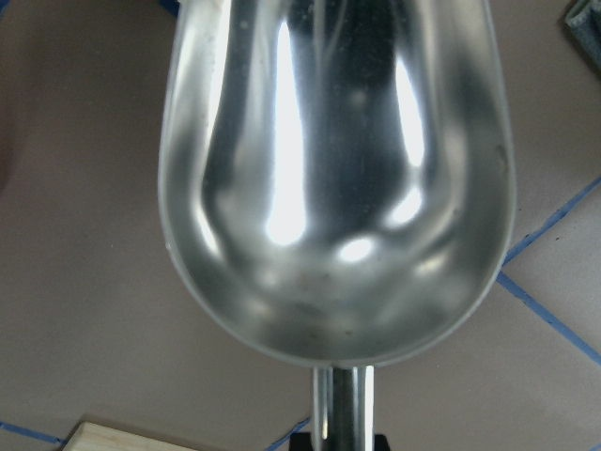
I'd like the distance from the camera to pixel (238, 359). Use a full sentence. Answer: Seen from the camera, pixel (238, 359) lies at a depth of 39.7 cm.
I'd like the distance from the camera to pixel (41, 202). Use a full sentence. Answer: Seen from the camera, pixel (41, 202) lies at a depth of 28.9 cm.
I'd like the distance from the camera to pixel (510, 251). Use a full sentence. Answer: Seen from the camera, pixel (510, 251) lies at a depth of 37.5 cm.
